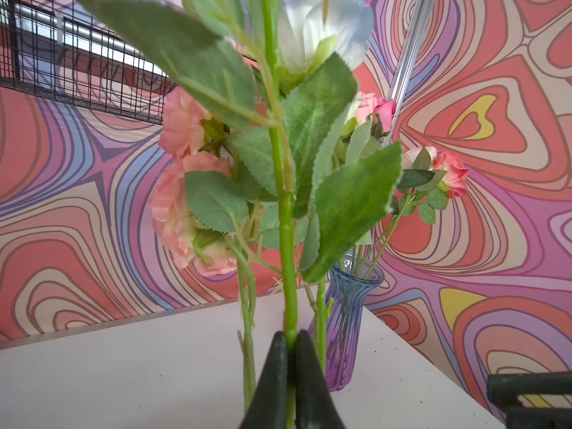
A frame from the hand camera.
1. Using clock directions with 12 straight ahead, is the frilly pink bloom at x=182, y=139 nearer 9 o'clock or 3 o'clock for someone in front of the camera facing it?
3 o'clock
2. Would sliding the frilly pink bloom rightward in the image start closing the horizontal gap to the purple-blue vase?
yes
3. Starting a slow downward pan at the top of the picture, which would a viewer see before the other: the purple-blue vase or the frilly pink bloom?
the frilly pink bloom
4. Seen from the wrist camera, if the arm fetches the purple-blue vase and brings it back to the gripper's starting point, is the trip out a move to the left?
no
